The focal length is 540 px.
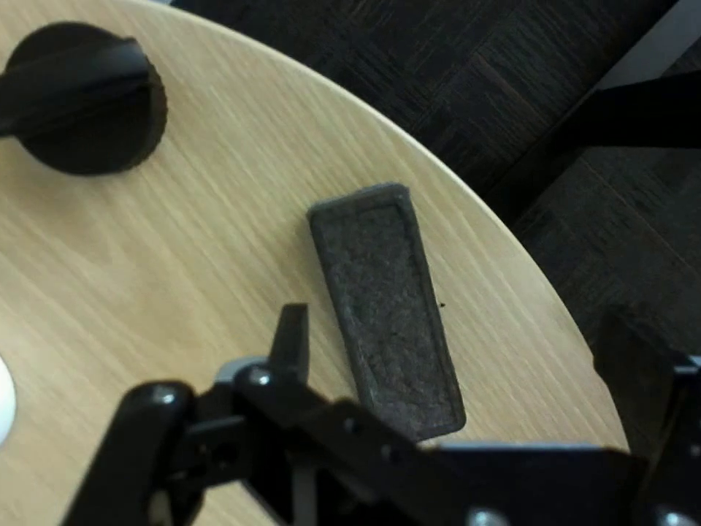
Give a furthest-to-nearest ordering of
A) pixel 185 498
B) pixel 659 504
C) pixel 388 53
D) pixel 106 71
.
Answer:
pixel 388 53 → pixel 106 71 → pixel 185 498 → pixel 659 504

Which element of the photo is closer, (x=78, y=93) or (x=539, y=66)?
(x=78, y=93)

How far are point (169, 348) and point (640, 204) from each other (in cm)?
101.3

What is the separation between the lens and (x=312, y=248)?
0.275 metres

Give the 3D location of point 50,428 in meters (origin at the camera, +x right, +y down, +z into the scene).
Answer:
(-0.164, 0.091, 0.294)

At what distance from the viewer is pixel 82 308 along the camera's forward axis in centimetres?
28.1

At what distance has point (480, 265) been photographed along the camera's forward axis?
0.911 ft

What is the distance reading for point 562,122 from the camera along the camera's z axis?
0.965m

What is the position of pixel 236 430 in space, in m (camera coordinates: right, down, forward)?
(-0.024, 0.035, 0.112)

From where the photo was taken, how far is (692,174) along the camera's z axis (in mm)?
1028

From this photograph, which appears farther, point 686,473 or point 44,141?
point 44,141

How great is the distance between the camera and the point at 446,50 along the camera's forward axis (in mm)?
952

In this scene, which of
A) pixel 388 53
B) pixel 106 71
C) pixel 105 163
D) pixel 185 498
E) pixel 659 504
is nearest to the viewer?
pixel 659 504

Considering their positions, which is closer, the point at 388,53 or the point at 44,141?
the point at 44,141

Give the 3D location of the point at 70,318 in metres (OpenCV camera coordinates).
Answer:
(-0.147, 0.029, 0.282)

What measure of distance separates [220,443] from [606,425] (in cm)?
25.6

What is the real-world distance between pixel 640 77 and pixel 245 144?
3.083 feet

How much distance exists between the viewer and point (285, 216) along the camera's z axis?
27.2 cm

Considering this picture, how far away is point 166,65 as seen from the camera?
25.5 cm

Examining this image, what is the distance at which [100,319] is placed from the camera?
28.2 centimetres

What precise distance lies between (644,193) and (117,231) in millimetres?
1031

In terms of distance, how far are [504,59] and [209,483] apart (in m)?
0.983

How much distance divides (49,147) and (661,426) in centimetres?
25.2
